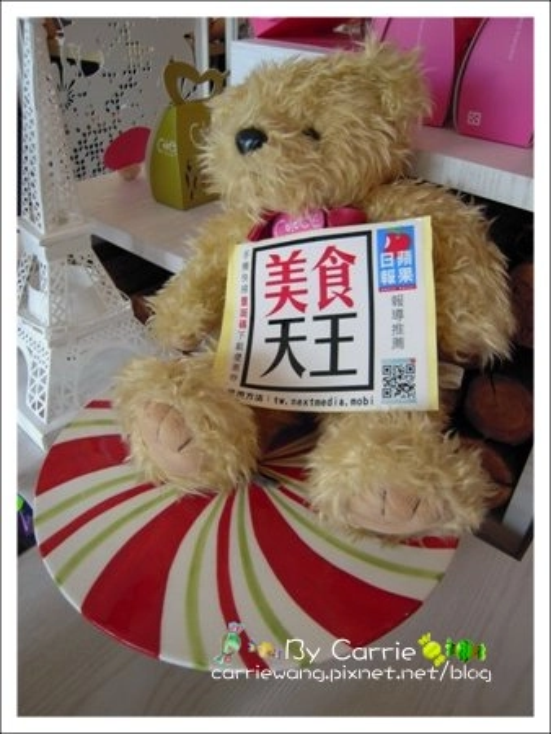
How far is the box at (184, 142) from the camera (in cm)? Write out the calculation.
Edge pixels: (191, 64), (174, 209)
Physical size ≈ 19.2 cm
Apparent size = sqrt((191 - 174)^2 + (209 - 64)^2) = 146 px
Focal length ≈ 590 px
Distance from the camera = focal length * physical size / apparent size = 590 * 19.2 / 146 = 77.6 cm
